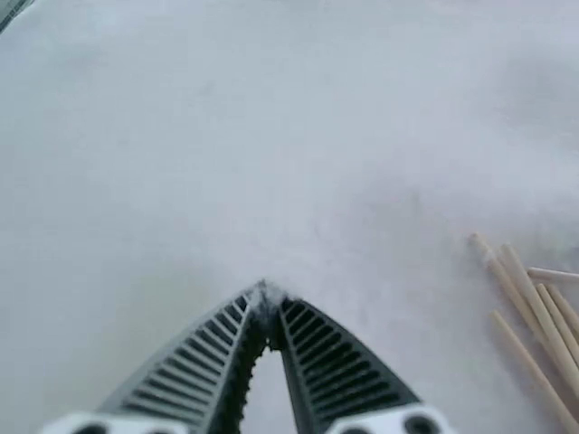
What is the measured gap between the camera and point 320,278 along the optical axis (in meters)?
0.220

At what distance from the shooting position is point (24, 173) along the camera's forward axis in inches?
11.32

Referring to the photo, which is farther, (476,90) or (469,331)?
(476,90)

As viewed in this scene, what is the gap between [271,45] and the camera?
0.298m

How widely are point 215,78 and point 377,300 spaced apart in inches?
7.49

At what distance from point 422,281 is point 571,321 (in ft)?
0.218

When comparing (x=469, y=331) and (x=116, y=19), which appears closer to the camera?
(x=469, y=331)

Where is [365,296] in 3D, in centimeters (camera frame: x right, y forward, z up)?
(4.4, 21.2, -4.3)

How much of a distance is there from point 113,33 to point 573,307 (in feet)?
1.181

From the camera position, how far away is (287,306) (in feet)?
0.424

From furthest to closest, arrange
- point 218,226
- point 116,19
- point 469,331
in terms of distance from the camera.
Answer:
point 116,19
point 218,226
point 469,331

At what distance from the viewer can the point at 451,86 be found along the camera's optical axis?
0.841 feet

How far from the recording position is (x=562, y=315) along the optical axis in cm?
19.3

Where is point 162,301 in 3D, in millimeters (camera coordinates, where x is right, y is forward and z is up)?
(-66, 230, -50)

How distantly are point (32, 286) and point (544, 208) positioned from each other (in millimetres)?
293

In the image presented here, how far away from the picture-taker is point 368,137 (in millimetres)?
251

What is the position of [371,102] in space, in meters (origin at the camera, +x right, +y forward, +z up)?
(0.058, 0.262, 0.070)

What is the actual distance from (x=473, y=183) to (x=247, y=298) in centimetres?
15.8

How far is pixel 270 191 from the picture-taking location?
9.75 inches

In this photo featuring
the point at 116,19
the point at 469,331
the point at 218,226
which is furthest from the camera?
the point at 116,19

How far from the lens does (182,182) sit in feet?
0.859

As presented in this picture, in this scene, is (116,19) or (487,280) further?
(116,19)

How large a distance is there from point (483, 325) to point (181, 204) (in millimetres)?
178
